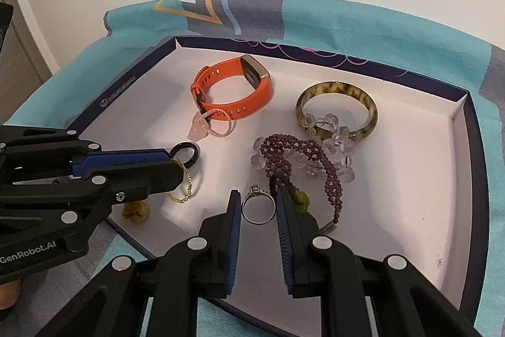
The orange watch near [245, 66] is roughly 6 cm across.
